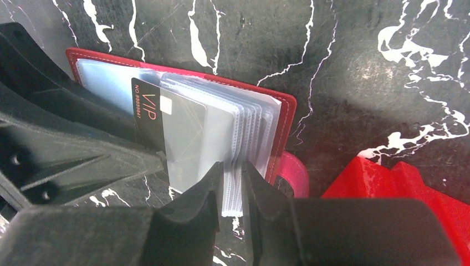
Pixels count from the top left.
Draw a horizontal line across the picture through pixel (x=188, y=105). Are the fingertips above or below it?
below
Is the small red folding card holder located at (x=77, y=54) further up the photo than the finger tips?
yes
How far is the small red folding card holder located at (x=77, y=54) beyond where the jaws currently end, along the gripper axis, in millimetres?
72 mm
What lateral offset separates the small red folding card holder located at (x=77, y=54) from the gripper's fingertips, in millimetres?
left by 104 mm
